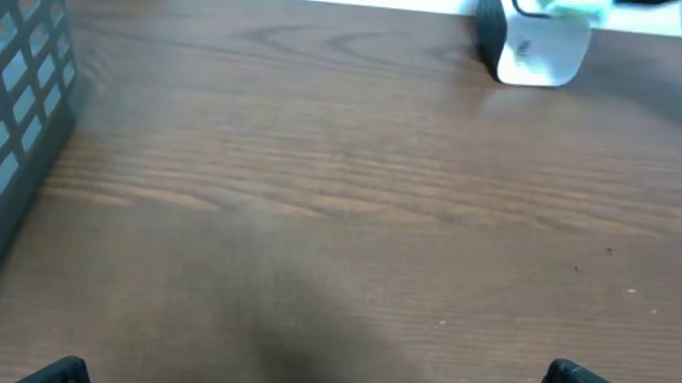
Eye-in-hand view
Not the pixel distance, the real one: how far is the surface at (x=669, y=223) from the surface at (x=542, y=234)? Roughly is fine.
I get 12 cm.
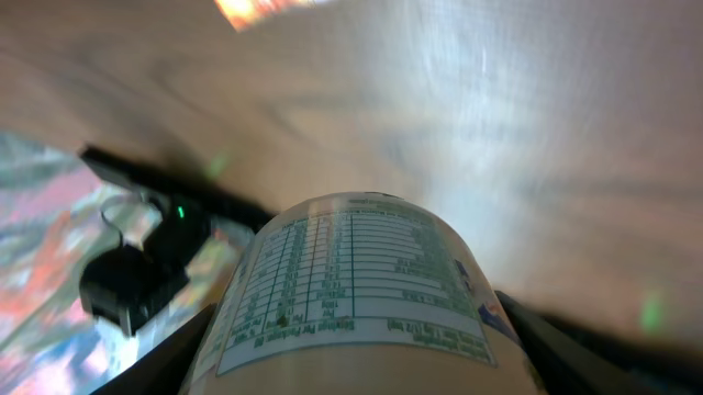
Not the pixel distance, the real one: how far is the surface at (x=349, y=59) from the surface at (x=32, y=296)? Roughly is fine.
I get 106 cm.
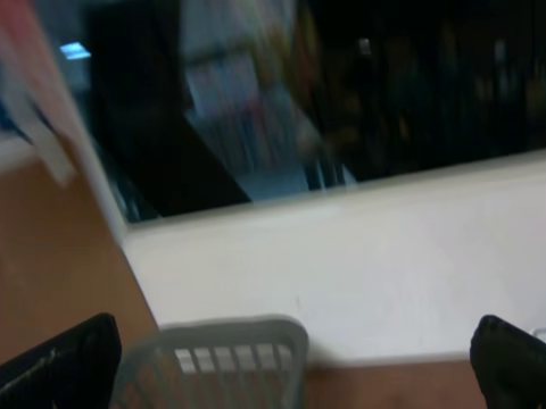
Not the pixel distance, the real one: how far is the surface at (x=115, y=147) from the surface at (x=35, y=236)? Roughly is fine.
I get 23 cm.
